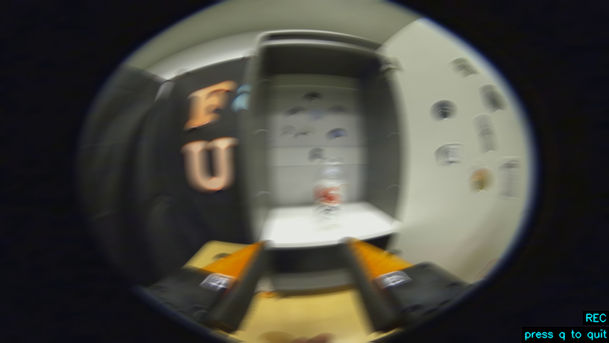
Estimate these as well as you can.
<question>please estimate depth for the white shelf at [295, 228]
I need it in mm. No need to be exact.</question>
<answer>Roughly 375 millimeters</answer>
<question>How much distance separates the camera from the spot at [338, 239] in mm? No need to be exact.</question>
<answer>Roughly 307 millimeters</answer>
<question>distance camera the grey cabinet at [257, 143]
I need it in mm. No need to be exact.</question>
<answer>Roughly 324 millimeters</answer>
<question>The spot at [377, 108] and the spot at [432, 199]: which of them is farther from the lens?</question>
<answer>The spot at [377, 108]</answer>
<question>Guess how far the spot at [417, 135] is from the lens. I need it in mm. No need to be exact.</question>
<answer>Roughly 255 millimeters</answer>
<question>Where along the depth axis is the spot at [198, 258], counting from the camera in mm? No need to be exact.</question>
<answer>Roughly 541 millimeters</answer>
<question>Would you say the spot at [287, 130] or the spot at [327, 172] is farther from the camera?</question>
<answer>The spot at [287, 130]</answer>
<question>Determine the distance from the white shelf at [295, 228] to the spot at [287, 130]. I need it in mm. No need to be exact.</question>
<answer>Roughly 400 millimeters</answer>
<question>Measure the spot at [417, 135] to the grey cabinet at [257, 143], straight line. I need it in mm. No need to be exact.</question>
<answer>Roughly 363 millimeters</answer>
